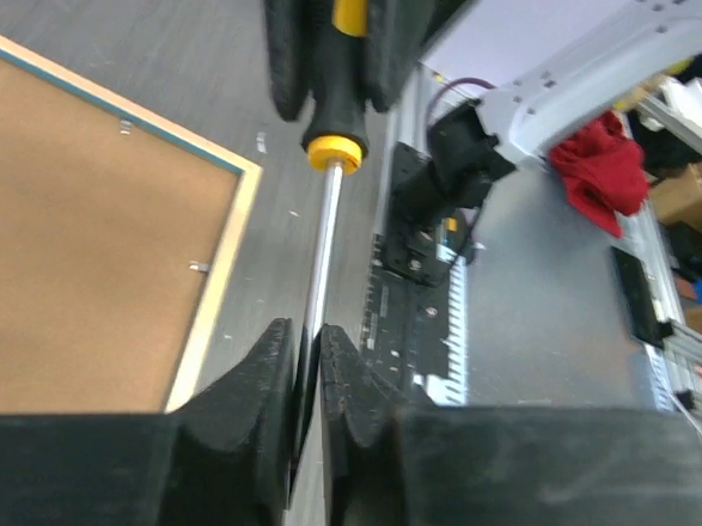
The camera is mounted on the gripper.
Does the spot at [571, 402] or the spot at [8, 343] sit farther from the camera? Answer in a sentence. Of the spot at [571, 402] and the spot at [8, 343], the more distant from the viewpoint is the spot at [571, 402].
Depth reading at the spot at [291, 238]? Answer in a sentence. The spot at [291, 238] lies at roughly 51.3 centimetres from the camera.
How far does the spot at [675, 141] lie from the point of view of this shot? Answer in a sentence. The depth at the spot at [675, 141] is 134.2 centimetres.
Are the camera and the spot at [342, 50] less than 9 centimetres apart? No
